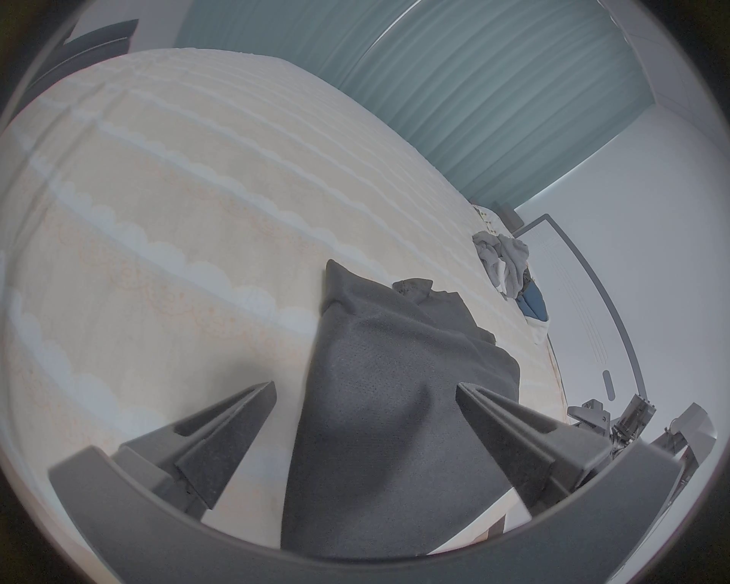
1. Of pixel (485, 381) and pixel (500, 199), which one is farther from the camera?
pixel (500, 199)
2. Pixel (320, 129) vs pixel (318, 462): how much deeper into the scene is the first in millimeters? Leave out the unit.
197
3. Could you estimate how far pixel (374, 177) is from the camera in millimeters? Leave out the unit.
294
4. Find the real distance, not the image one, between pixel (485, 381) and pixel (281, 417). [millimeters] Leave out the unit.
209
